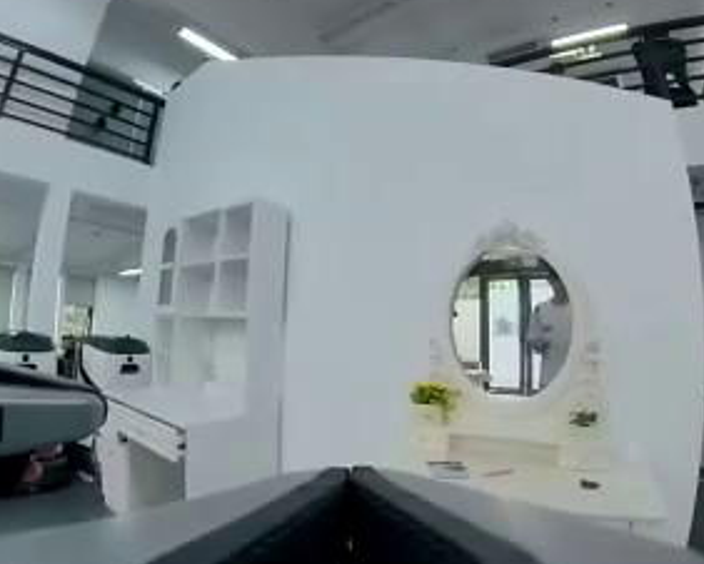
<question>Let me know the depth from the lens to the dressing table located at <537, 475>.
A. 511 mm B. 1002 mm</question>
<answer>B. 1002 mm</answer>
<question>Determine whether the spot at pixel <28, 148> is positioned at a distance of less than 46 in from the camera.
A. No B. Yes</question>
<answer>A. No</answer>
